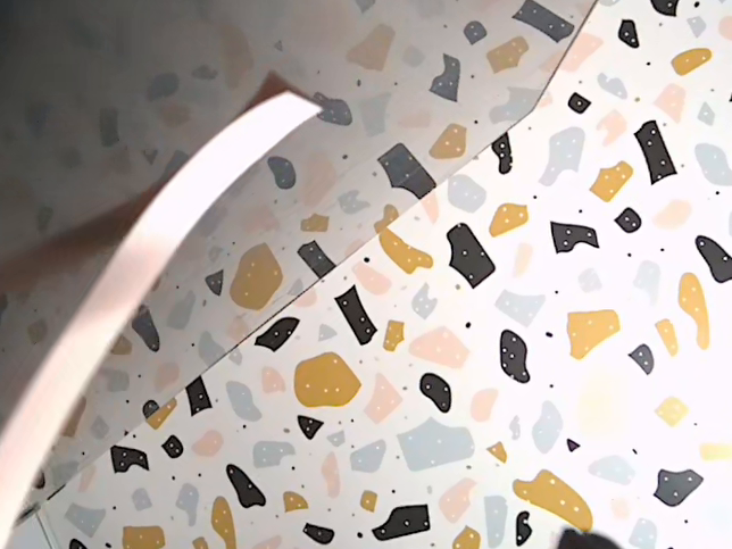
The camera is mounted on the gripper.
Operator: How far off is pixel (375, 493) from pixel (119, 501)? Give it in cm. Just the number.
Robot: 26.4
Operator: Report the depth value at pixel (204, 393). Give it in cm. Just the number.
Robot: 78.3
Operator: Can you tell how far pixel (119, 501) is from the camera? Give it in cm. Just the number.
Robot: 80.6
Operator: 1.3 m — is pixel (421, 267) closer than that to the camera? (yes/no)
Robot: Yes.
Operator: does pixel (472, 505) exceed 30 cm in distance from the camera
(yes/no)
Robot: Yes.
